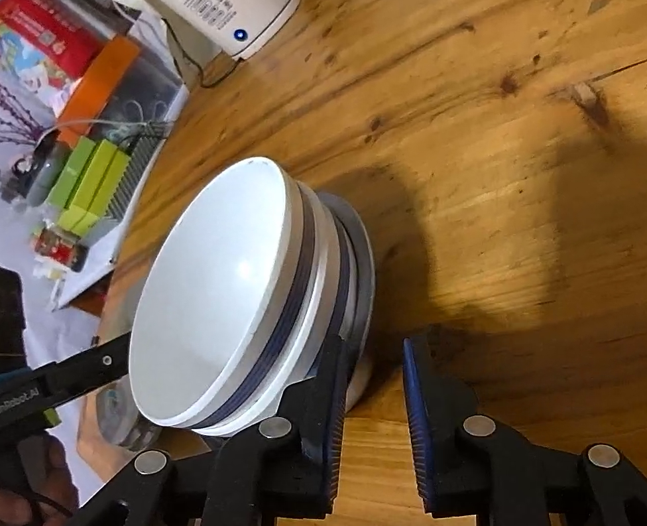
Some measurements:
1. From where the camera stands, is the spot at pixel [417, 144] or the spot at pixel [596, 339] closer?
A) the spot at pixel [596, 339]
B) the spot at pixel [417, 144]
A)
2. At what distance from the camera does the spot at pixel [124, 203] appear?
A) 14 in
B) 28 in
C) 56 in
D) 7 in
B)
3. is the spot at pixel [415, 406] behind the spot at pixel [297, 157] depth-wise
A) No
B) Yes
A)
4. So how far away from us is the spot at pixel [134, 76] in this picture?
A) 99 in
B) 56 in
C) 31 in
C)
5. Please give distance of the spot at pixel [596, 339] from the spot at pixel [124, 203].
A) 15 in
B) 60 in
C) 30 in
C)
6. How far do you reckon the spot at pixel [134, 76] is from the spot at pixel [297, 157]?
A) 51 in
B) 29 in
B)
